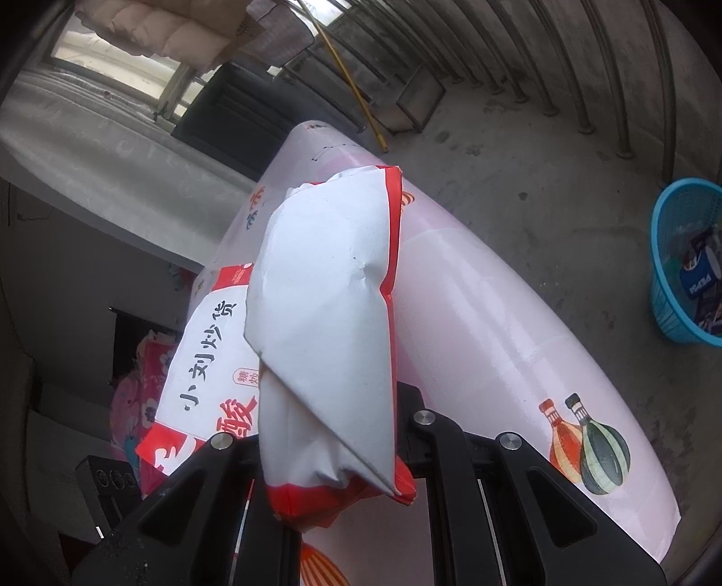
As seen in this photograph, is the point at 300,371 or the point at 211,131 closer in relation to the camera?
the point at 300,371

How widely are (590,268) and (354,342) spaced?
24.14 inches

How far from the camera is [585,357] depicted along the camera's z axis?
104mm

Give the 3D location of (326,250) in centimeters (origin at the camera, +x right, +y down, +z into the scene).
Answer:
(-1.2, -1.4, 8.0)

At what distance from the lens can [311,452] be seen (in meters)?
0.064

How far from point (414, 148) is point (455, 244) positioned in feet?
3.369

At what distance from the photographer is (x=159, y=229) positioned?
2.373 feet

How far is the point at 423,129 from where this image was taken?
1012mm

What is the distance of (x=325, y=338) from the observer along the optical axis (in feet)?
0.232

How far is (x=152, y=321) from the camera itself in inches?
76.33

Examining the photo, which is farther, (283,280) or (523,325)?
(523,325)

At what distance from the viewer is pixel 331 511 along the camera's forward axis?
0.209ft

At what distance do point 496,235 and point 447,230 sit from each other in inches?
22.06

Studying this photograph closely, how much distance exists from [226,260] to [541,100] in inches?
39.18

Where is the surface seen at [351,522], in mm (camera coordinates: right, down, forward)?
(-10, 135, 125)

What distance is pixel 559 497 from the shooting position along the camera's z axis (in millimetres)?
43

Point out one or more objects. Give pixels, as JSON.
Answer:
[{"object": "beige padded coat", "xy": [171, 27]}, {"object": "blue basket", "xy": [686, 261]}]

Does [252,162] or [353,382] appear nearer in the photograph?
[353,382]
